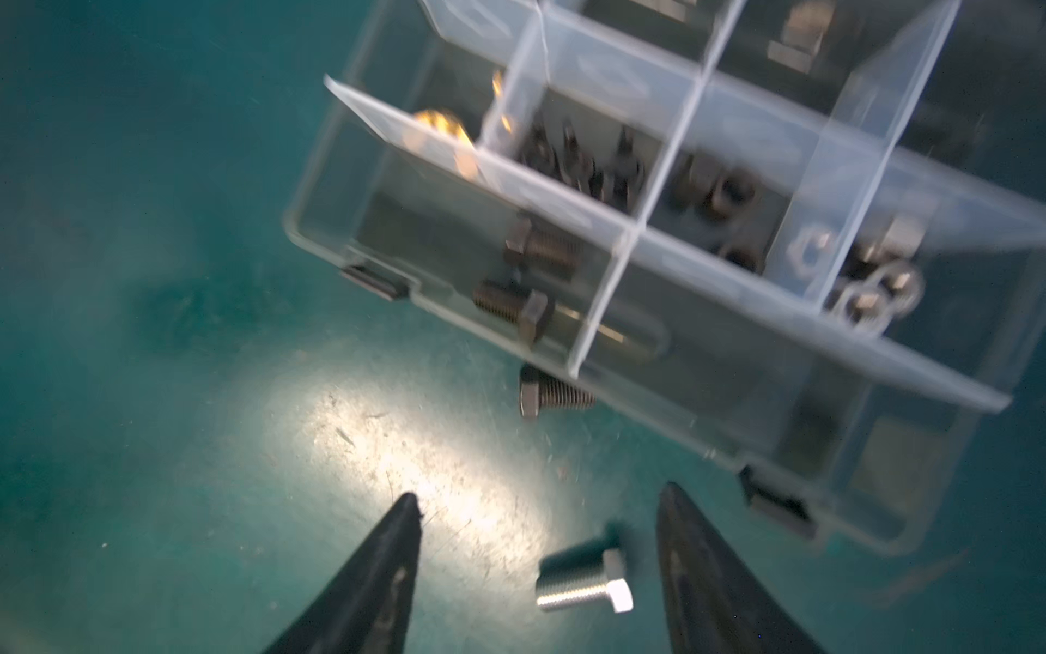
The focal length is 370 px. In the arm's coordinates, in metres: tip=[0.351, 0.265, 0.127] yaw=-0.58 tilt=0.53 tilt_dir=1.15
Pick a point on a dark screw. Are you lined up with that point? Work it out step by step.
Dark screw: pixel (552, 393)
Spot straight below the gripper: (547, 427)
Error right in the picture ~ 0.002 m
Error up in the picture ~ 0.021 m
Picture right, in the arm's axes = (cos(yaw), sin(yaw)) = (cos(-0.58), sin(-0.58)) = (0.836, -0.548)
Picture up, in the arm's axes = (-sin(yaw), cos(yaw)) = (0.548, 0.836)
Move = error right * picture right + error up * picture up = 0.002 * (0.836, -0.548) + 0.021 * (0.548, 0.836) = (0.013, 0.016) m
New position = tip + move = (0.351, 0.265) + (0.013, 0.016) = (0.364, 0.281) m
Distance to move = sqrt(0.013**2 + 0.016**2) = 0.021 m
Lined up (within 0.02 m)? 0.021 >= 0.02, so no
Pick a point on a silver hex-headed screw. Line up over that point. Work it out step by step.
Silver hex-headed screw: pixel (582, 583)
Spot straight below the gripper: (547, 427)
Error right in the picture ~ 0.018 m
Error up in the picture ~ -0.072 m
Picture right, in the arm's axes = (cos(yaw), sin(yaw)) = (cos(-0.58), sin(-0.58)) = (0.836, -0.548)
Picture up, in the arm's axes = (-sin(yaw), cos(yaw)) = (0.548, 0.836)
Move = error right * picture right + error up * picture up = 0.018 * (0.836, -0.548) + (-0.072) * (0.548, 0.836) = (-0.024, -0.070) m
New position = tip + move = (0.351, 0.265) + (-0.024, -0.070) = (0.327, 0.195) m
Distance to move = sqrt((-0.024)**2 + (-0.070)**2) = 0.074 m
Lined up before the move (within 0.02 m)? 0.074 >= 0.02, so no
